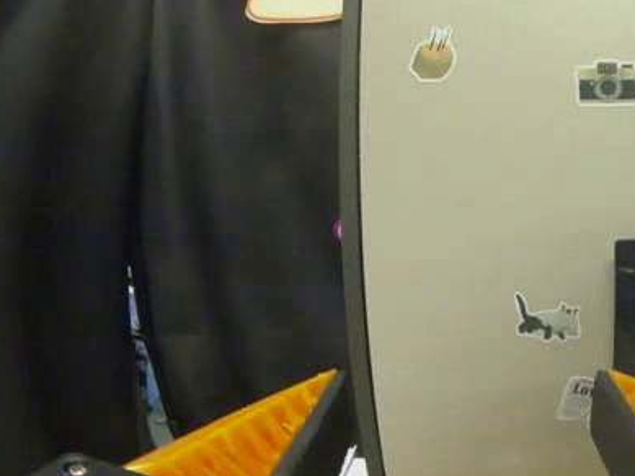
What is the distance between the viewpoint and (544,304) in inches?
14.70

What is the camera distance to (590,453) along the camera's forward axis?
1.236 feet

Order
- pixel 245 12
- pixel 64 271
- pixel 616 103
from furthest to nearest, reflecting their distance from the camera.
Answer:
pixel 245 12 → pixel 64 271 → pixel 616 103

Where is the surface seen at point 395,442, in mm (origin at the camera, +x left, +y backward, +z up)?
(-55, -426, -205)

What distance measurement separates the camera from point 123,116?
0.74m

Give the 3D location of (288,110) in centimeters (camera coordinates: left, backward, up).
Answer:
(5.0, -77.0, 21.5)

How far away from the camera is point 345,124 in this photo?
1.337 feet

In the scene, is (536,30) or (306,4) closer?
(536,30)

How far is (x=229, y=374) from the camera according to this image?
0.85 metres

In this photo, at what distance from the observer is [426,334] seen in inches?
15.87

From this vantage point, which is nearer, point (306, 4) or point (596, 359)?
point (596, 359)

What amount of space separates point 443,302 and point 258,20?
585 mm

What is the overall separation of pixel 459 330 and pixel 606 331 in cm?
11.8

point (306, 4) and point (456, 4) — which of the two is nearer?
point (456, 4)

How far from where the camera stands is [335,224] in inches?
31.32

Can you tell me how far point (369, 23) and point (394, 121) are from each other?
96 mm

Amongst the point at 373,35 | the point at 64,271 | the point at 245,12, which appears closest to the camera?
the point at 373,35

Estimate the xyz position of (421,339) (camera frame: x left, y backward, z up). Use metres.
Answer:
(-0.079, -0.405, -0.094)

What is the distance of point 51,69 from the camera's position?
0.59 m

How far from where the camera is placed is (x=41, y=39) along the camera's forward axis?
0.56 meters

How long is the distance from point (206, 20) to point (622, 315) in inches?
29.79

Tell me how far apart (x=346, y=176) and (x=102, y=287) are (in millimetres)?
479

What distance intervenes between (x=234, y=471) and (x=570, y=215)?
339 mm
